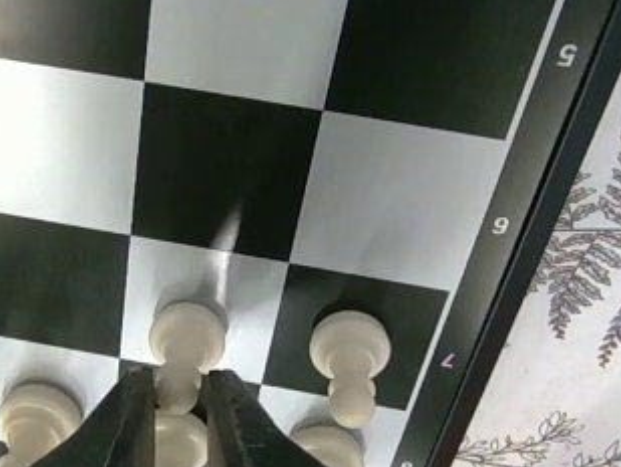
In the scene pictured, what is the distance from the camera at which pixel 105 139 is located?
0.143m

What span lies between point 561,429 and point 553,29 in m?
0.103

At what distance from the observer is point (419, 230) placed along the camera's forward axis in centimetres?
15.2

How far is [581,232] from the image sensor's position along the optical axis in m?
0.171

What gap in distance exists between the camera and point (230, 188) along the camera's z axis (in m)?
0.148

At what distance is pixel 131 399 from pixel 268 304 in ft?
0.155

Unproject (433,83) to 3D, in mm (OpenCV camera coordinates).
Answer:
(20, -25, 139)

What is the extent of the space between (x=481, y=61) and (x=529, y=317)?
6.7 centimetres

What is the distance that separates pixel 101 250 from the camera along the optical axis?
15.5 centimetres

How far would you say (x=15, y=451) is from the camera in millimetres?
163

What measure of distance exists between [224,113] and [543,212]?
60mm

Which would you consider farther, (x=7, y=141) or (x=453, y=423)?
(x=453, y=423)

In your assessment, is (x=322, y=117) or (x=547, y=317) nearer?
(x=322, y=117)

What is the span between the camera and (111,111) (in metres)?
0.141

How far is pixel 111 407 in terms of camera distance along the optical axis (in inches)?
4.56

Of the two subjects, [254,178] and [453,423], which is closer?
[254,178]

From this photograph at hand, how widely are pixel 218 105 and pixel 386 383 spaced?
0.070 m

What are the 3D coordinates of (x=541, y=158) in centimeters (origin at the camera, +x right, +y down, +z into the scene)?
(3.9, -1.3, 14.5)

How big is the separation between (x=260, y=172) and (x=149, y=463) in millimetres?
56

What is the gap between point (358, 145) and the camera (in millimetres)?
144

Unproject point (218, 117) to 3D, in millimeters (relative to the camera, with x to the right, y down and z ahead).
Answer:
(-17, -20, 141)
